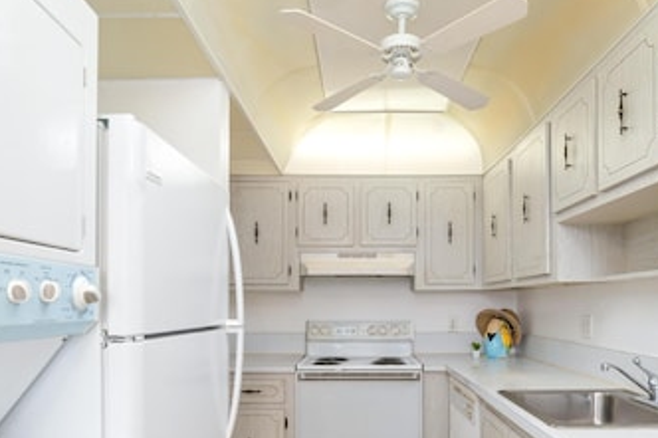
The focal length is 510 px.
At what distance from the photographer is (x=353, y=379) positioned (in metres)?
3.18

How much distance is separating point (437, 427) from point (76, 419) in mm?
2480

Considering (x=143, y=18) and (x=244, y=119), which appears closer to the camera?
(x=143, y=18)

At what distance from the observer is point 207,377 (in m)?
1.70

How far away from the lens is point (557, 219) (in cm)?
225

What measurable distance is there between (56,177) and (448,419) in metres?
2.76

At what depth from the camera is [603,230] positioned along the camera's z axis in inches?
89.1

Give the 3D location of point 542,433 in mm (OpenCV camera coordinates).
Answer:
(654, 657, 1441)

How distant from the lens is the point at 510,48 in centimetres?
281

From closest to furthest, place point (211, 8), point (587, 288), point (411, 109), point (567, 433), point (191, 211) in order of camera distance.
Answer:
point (567, 433) < point (191, 211) < point (211, 8) < point (587, 288) < point (411, 109)

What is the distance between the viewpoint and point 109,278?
1.28 metres

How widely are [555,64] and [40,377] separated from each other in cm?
258

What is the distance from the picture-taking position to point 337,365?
10.9 feet

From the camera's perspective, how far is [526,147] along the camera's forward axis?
2685mm

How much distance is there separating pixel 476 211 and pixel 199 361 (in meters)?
2.61

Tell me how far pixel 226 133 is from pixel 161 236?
0.94 m

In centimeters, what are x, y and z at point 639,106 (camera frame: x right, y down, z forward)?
(98, -34, 158)

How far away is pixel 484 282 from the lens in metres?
3.53

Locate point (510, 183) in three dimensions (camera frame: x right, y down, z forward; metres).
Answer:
(1.07, -0.19, 2.94)

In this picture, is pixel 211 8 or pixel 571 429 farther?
pixel 211 8

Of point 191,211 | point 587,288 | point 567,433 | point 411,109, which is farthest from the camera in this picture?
point 411,109

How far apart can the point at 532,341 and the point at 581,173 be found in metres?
1.73

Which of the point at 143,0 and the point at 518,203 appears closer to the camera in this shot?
the point at 143,0
